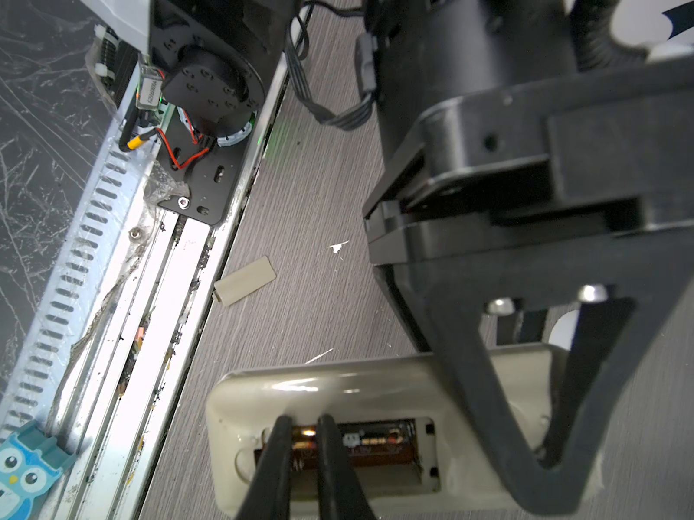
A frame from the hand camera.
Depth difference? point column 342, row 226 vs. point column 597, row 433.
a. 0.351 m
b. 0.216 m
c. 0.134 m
b
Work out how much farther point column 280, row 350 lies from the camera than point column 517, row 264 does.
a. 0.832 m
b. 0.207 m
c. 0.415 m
b
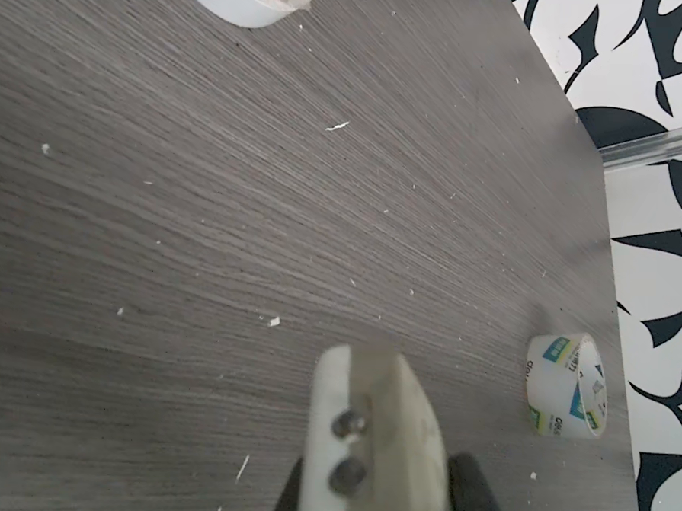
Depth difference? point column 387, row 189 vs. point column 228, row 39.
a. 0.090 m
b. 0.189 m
a
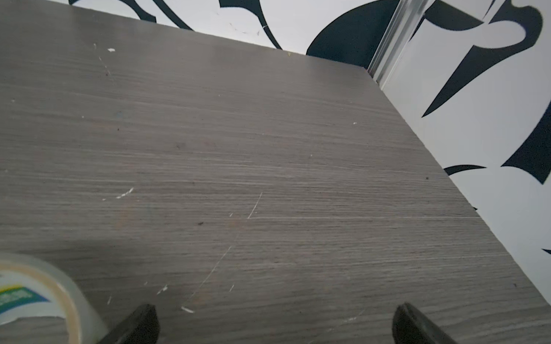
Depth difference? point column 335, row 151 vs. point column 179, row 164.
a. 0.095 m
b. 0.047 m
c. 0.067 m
c
